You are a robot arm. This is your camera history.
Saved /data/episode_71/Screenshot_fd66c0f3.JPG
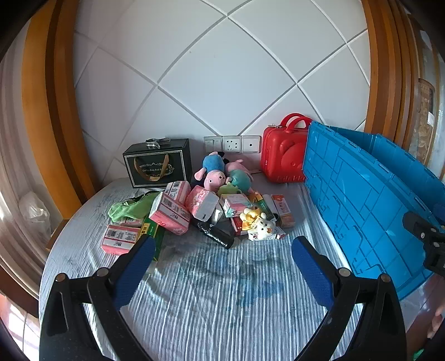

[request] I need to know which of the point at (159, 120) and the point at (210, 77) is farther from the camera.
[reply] The point at (159, 120).
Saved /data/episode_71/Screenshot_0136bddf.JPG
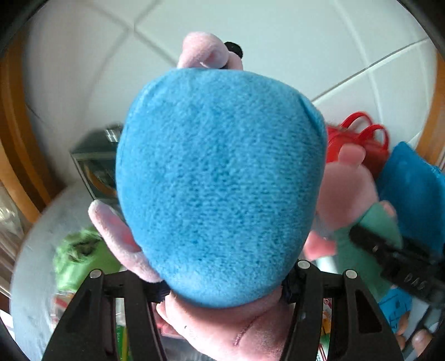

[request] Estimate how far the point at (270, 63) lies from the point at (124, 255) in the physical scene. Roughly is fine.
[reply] Approximately 0.44 m.
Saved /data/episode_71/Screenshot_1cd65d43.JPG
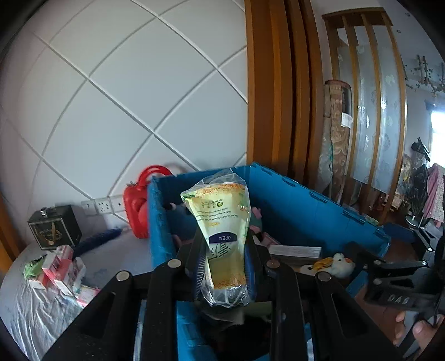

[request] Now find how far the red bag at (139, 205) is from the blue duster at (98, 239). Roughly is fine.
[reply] Approximately 0.31 m.
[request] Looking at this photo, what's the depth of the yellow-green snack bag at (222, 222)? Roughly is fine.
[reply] Approximately 0.10 m.
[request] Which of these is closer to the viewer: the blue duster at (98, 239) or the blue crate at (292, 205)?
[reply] The blue crate.
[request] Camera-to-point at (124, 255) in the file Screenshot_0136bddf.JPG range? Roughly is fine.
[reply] Approximately 0.06 m.
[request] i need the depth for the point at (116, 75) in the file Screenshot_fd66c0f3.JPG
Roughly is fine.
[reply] Approximately 0.43 m.
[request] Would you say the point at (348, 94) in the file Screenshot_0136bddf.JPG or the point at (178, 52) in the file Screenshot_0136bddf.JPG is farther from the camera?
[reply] The point at (348, 94) in the file Screenshot_0136bddf.JPG.
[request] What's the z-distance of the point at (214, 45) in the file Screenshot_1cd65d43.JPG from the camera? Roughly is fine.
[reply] Approximately 0.59 m.
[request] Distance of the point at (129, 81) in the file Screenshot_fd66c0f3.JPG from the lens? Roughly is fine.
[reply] Approximately 0.47 m.
